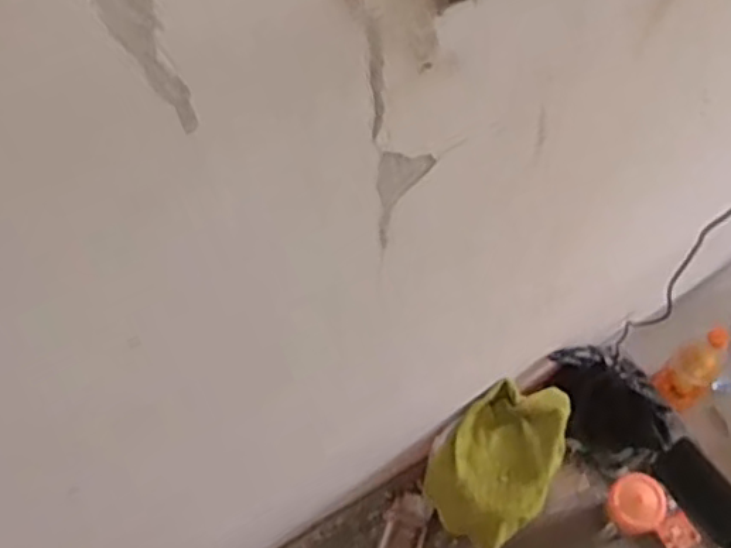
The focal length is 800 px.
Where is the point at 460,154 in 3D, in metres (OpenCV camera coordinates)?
(0.066, -0.083, 0.548)

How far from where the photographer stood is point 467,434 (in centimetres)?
110.2

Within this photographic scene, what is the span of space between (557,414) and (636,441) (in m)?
0.197

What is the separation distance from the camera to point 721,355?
1.223 meters

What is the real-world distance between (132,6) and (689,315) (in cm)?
139.3

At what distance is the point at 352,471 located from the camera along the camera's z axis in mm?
922

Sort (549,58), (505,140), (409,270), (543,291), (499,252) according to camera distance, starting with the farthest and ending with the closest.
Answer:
(543,291) > (499,252) > (409,270) > (505,140) > (549,58)

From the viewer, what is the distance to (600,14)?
0.495 m

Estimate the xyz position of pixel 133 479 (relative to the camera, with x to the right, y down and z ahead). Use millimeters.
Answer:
(-187, 167, 692)

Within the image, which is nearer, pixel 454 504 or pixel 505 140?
pixel 505 140

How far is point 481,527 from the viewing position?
1.079 metres

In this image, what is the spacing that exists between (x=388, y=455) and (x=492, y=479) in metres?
0.198

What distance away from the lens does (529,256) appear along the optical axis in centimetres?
76.9

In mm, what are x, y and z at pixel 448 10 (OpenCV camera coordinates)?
(44, -139, 412)

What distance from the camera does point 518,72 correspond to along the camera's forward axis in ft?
1.660

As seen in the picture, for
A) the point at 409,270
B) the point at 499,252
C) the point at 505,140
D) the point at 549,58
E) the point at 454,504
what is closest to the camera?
the point at 549,58

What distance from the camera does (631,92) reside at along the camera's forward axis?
24.47 inches

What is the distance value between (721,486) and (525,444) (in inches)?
13.21

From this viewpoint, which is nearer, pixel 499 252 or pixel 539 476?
pixel 499 252

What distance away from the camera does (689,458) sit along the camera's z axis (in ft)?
3.876

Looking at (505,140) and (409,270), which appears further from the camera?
(409,270)

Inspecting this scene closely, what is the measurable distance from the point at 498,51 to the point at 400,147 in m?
0.085

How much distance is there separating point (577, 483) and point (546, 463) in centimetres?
18.1
